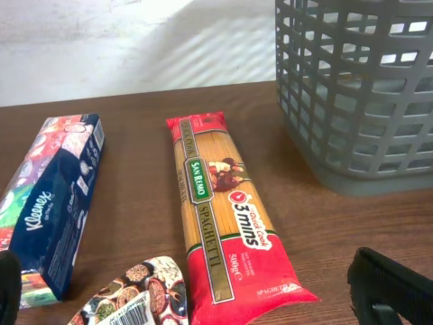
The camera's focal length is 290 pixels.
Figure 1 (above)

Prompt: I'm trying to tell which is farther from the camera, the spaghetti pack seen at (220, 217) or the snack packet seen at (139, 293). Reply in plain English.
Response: Of the spaghetti pack seen at (220, 217) and the snack packet seen at (139, 293), the one sitting further away is the spaghetti pack.

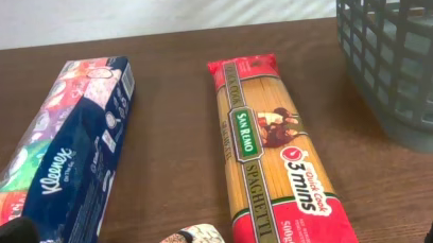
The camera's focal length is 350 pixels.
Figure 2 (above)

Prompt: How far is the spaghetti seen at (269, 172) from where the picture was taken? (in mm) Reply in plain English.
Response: Measured from the camera, the spaghetti seen at (269, 172) is 287 mm away.

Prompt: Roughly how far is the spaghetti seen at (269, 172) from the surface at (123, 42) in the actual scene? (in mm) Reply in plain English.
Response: Measured in 3D, the distance from the spaghetti seen at (269, 172) to the surface at (123, 42) is 401 mm.

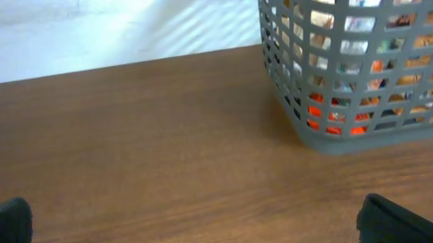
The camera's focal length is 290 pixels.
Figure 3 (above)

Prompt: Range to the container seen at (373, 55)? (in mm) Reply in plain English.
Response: The container seen at (373, 55) appears at a camera distance of 266 mm.

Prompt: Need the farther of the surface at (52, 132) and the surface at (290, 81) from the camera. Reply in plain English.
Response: Looking at the surface at (52, 132) and the surface at (290, 81), the one further back is the surface at (52, 132).

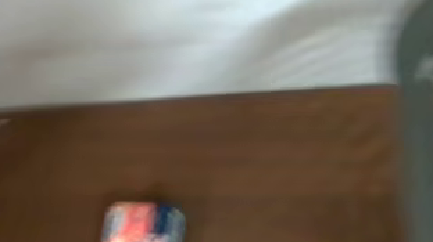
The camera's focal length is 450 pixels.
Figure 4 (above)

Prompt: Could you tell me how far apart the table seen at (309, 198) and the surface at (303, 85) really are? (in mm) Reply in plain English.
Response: The Euclidean distance from the table seen at (309, 198) to the surface at (303, 85) measures 152 mm.

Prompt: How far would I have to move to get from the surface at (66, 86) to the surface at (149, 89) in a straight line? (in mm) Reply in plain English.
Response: Measured point to point, the surface at (66, 86) and the surface at (149, 89) are 123 mm apart.

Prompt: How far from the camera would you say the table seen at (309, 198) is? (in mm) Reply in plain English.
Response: Looking through the camera, the table seen at (309, 198) is about 525 mm away.

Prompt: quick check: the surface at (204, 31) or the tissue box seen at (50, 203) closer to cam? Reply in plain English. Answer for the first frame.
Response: Of the surface at (204, 31) and the tissue box seen at (50, 203), the shallower in depth is the tissue box seen at (50, 203).

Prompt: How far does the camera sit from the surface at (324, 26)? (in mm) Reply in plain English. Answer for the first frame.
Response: In camera coordinates, the surface at (324, 26) has a depth of 260 mm.

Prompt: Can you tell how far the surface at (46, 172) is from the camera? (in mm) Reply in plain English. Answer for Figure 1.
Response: The image puts the surface at (46, 172) at a depth of 293 mm.

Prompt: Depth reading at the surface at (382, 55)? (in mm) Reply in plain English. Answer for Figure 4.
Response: The estimated depth of the surface at (382, 55) from the camera is 524 mm.

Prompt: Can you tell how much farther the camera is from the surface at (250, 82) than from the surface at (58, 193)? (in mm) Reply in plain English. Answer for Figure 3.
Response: How much farther the surface at (250, 82) is than the surface at (58, 193) from the camera: 171 mm.

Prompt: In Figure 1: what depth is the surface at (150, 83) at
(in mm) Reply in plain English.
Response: Along the camera's viewing axis, the surface at (150, 83) is 582 mm out.

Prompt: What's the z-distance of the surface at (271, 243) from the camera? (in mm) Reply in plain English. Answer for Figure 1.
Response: Along the camera's viewing axis, the surface at (271, 243) is 262 mm out.

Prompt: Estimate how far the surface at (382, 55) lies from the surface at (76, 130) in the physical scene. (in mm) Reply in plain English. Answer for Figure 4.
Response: The real-world distance between the surface at (76, 130) and the surface at (382, 55) is approximately 449 mm.

